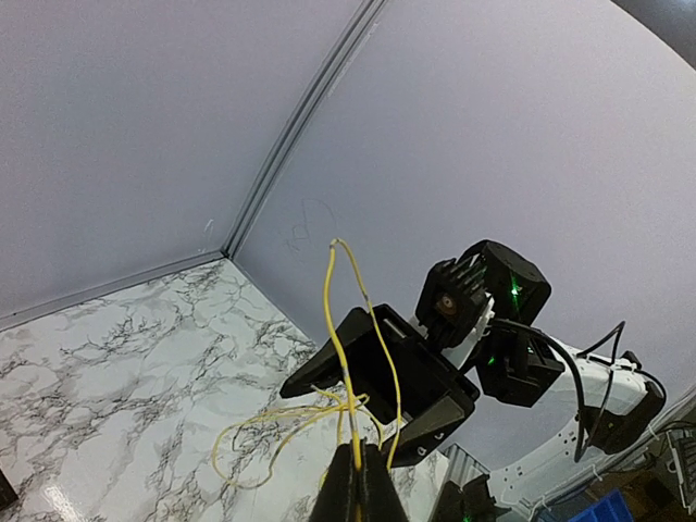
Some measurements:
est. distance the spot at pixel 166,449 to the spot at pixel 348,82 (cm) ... 73.6
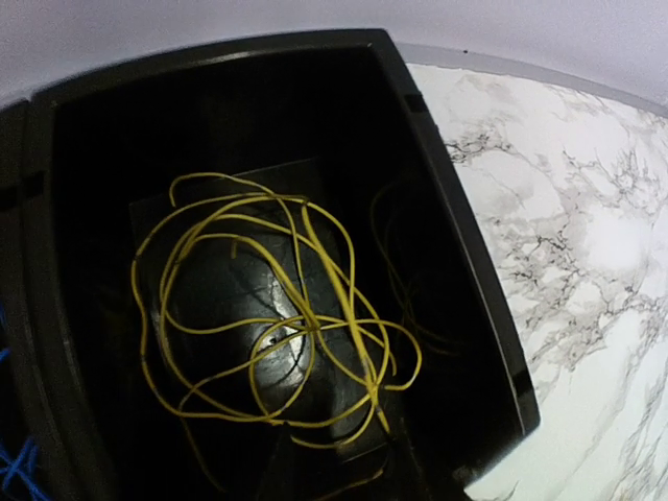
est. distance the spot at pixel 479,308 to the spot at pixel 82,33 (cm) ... 24.6
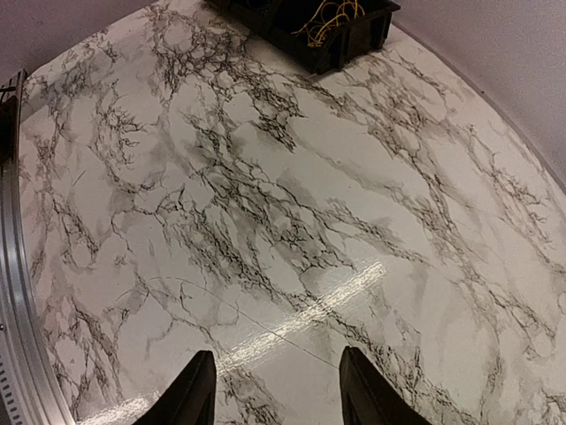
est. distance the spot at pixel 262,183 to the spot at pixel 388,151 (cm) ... 15.7
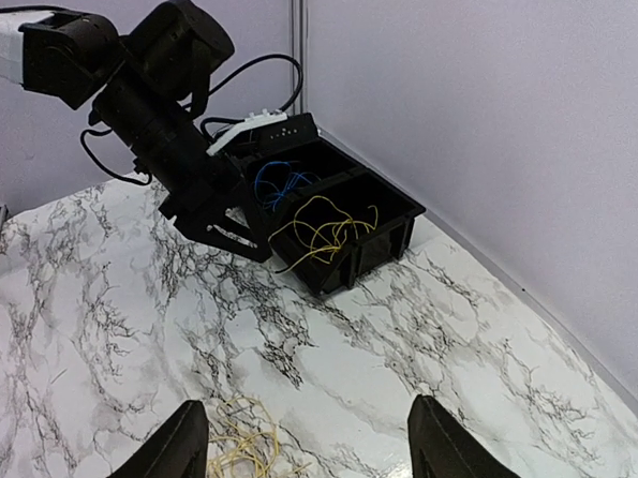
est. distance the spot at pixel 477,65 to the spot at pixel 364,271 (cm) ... 32.2
